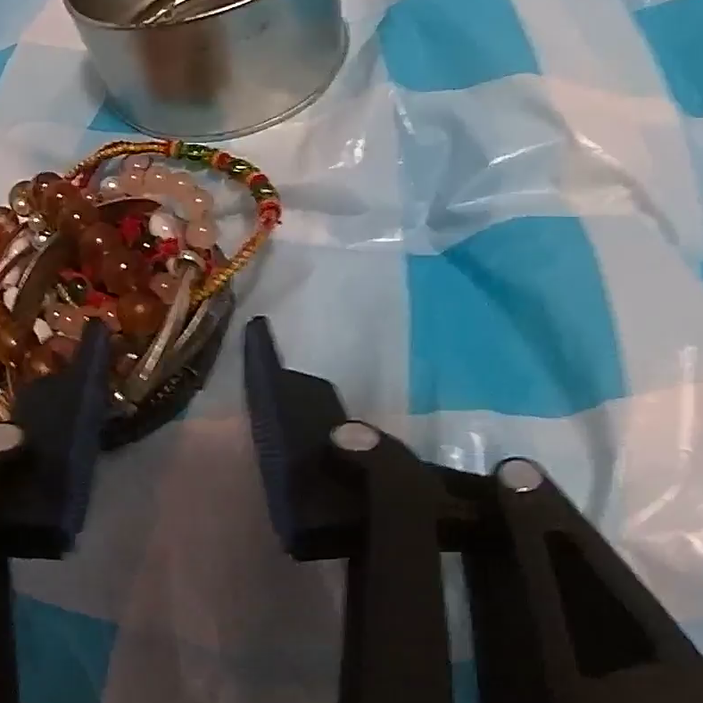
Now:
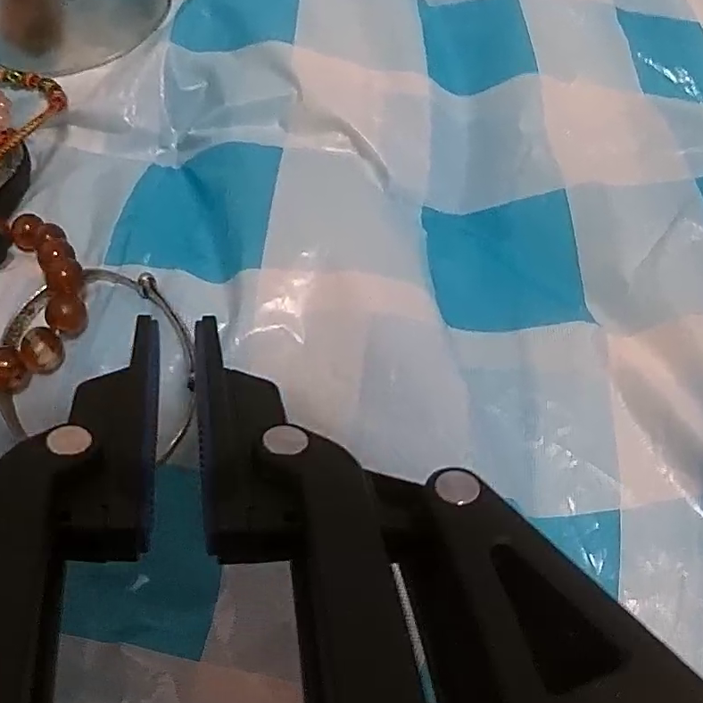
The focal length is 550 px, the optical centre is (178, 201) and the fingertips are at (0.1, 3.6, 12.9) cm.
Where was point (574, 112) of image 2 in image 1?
out of view
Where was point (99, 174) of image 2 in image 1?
[343, 278]
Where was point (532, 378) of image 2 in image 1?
out of view
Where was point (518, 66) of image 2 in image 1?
out of view
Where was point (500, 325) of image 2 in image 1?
out of view
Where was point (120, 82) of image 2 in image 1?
[337, 143]
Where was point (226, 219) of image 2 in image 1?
[551, 328]
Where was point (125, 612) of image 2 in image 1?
out of view
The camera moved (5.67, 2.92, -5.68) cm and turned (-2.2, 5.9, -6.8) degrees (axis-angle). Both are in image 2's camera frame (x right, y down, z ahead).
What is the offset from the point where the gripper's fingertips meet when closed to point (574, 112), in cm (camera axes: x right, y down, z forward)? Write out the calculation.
Match in image 1: out of view, so can't triangulate
Depth ≈ 16.8 cm
Right of the camera ≈ 15.1 cm
Down from the camera ≈ -3.4 cm
Offset = (right, down, depth) - fingertips = (15.1, -3.4, 16.8) - (0.1, 3.6, 12.9) = (15.0, -7.0, 3.9) cm
Between the fingers? no
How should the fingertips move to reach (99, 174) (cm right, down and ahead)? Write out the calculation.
Match in image 1: (343, 278)
Lens distortion: small
With the camera's turn undone = (343, 278) rotated by (2.2, -5.9, 6.8) degrees = (274, 270)
Parallax in x = 274 - 99 = 175 px
Pixels from centre = 274 - 178 = 96 px
Depth = (focal length × move right - pixels from centre × move ahead) / parallax = (550 × 5.67 - 96 × (-5.68)) / 175 = (3118.5 - (-545.28)) / 175 = 3663.78 / 175 = 20.9 cm
Right of the camera = (x - centre x) × depth / focal length = (99 - 178) × 20.9 / 550 = -3.0 cm
Down from the camera = (y - centre y) × depth / focal length = (174 - 201) × 20.9 / 550 = -1.0 cm
Offset = (right, down, depth) - fingertips = (-3.0, -1.0, 20.9) - (0.1, 3.6, 12.9) = (-3.1, -4.6, 8.0) cm
Between the fingers? no
